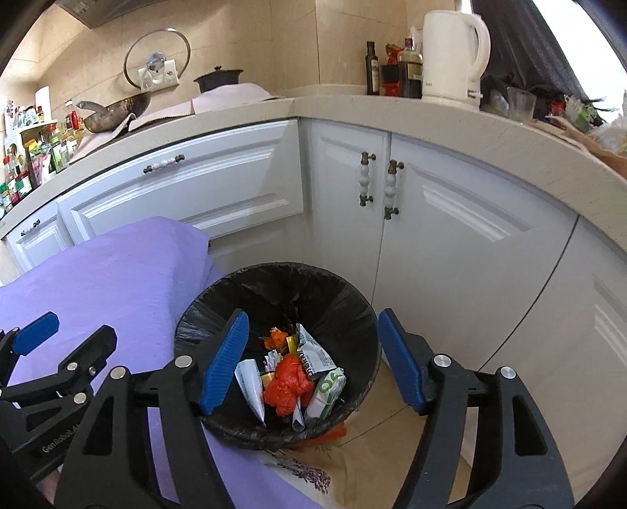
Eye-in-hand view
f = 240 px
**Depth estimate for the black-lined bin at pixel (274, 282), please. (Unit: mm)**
Approx. 396mm

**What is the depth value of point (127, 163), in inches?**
Approx. 18.3in

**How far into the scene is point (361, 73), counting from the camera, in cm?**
Approx. 70.8cm

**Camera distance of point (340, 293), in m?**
Approx. 0.347m

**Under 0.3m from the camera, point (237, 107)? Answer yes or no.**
No

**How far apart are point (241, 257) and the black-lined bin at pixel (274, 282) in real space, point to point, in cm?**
Approx. 50.4cm

